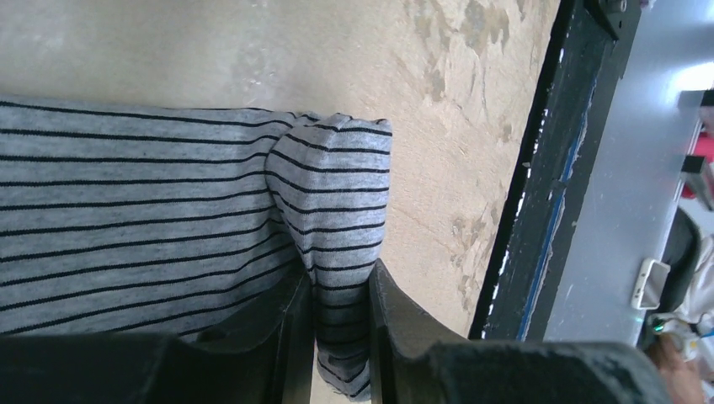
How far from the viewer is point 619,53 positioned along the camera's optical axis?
32.9cm

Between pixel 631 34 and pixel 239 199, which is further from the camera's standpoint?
pixel 631 34

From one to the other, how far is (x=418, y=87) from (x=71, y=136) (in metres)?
0.142

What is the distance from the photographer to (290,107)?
0.139 m

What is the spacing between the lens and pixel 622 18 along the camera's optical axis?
309 mm

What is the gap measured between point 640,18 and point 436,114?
303mm

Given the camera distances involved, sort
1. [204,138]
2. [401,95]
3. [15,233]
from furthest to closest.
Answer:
[401,95] > [204,138] > [15,233]

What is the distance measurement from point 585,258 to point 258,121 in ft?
1.245

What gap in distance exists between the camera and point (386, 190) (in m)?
0.120

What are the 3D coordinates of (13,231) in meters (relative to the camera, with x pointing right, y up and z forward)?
(-0.087, -0.007, 0.090)

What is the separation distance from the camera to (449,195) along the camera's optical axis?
21.8cm

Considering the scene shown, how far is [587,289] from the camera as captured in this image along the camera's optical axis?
40.1 cm

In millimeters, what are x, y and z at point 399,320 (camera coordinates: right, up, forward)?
(9, -26, 82)

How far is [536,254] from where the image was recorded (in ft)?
0.995

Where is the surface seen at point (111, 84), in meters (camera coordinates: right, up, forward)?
(-0.071, 0.034, 0.102)

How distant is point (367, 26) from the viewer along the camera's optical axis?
155 millimetres

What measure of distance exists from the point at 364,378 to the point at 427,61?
0.148 meters

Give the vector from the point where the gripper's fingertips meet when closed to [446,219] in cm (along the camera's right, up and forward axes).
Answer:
(5.9, 1.5, 7.2)

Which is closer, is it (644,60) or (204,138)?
(204,138)

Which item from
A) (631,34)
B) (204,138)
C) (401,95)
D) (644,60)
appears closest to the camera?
(204,138)

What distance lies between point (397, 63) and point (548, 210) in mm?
206

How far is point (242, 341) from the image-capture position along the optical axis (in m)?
0.067

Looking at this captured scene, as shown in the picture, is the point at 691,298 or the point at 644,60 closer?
the point at 644,60

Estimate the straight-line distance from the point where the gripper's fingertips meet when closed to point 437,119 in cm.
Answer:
9.8

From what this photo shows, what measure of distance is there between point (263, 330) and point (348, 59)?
0.117 metres

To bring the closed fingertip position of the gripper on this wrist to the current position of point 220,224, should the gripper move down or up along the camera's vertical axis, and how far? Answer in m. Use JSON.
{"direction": "up", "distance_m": 0.018}

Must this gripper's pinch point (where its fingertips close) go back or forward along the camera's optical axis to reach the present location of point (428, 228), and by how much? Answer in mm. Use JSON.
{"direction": "forward", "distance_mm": 61}
